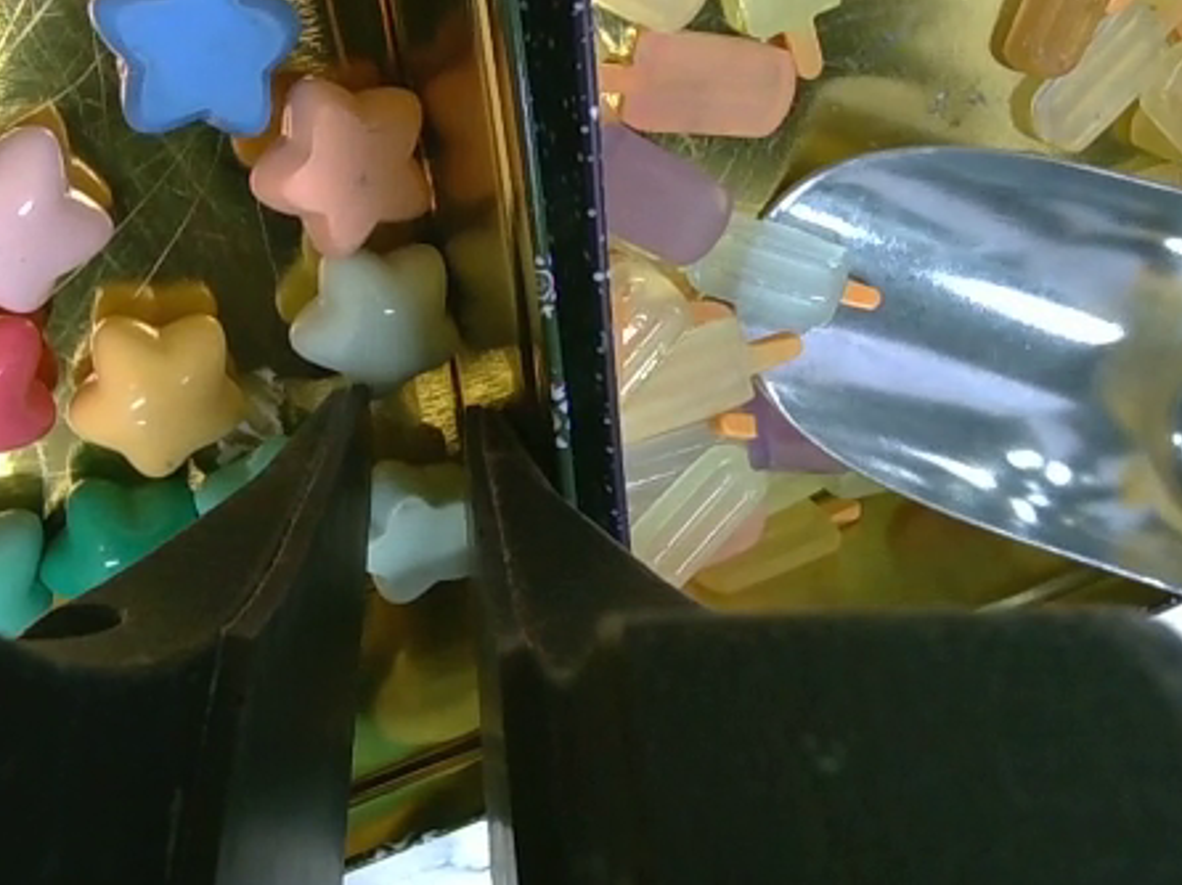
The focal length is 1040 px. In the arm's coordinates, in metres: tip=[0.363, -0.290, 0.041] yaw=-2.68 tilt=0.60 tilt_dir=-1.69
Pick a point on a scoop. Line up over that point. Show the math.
Scoop: at (1077, 366)
Spot straight below the gripper: (423, 429)
Gap right in the image ≈ 0.100 m
Gap up in the image ≈ 0.003 m
Image right, in the arm's axes = (cos(yaw), sin(yaw)) = (cos(-2.68), sin(-2.68)) = (-0.895, -0.445)
Image up, in the arm's axes = (-sin(yaw), cos(yaw)) = (0.445, -0.895)
Move = gap right × image right + gap up × image up = 0.100 × (-0.895, -0.445) + 0.003 × (0.445, -0.895) = (-0.088, -0.047) m
Goal = tip + move = (0.363, -0.290) + (-0.088, -0.047) = (0.275, -0.337) m
Length of the move = √((-0.088)² + (-0.047)²) = 0.100 m
Lined up already (within 0.02 m)? 0.100 ≥ 0.02, so no
